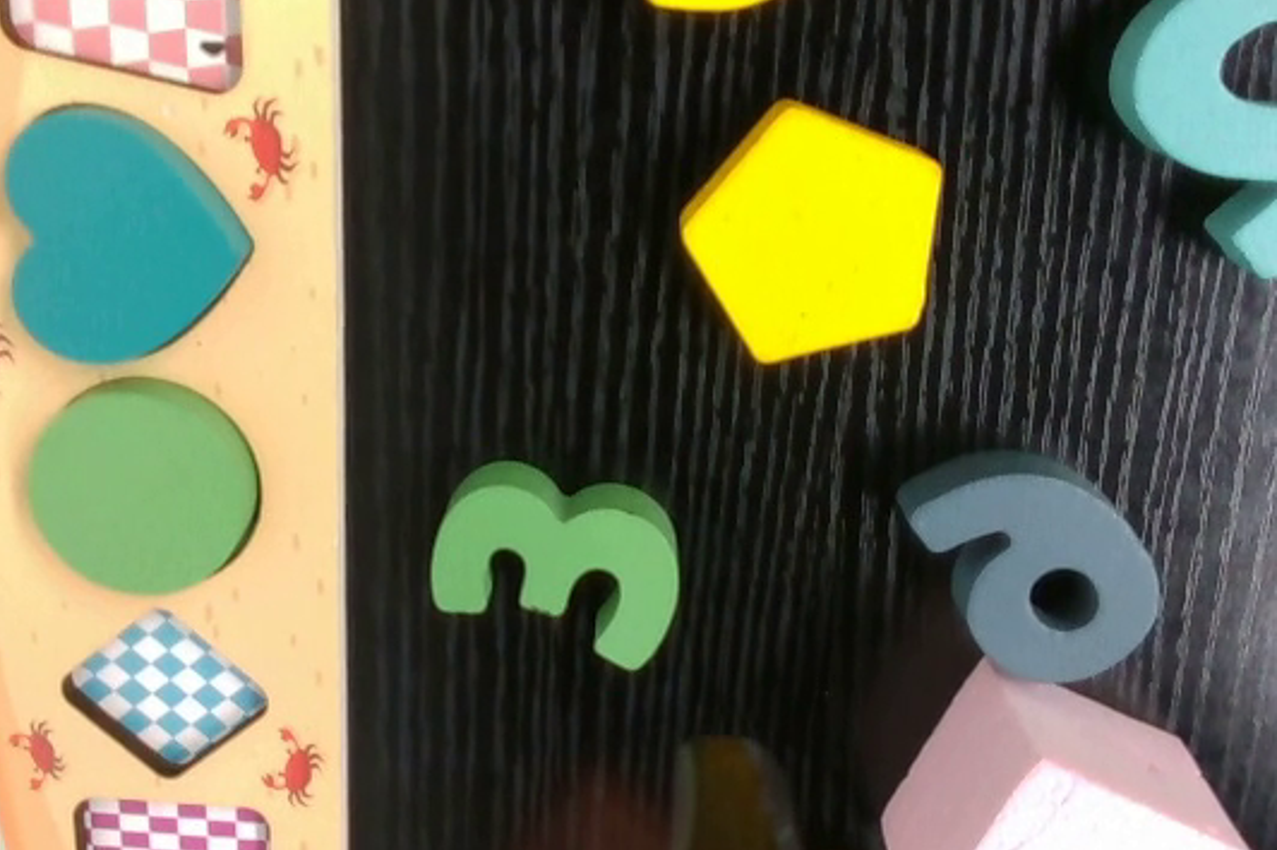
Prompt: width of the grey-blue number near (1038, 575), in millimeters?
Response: 26 mm

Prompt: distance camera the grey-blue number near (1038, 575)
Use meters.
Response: 0.211 m

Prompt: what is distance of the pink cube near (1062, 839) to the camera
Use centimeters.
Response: 20.1 cm

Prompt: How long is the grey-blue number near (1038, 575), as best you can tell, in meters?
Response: 0.036 m

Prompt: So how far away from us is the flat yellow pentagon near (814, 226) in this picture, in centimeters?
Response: 19.8 cm

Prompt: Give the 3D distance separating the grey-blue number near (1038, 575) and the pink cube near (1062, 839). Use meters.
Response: 0.037 m

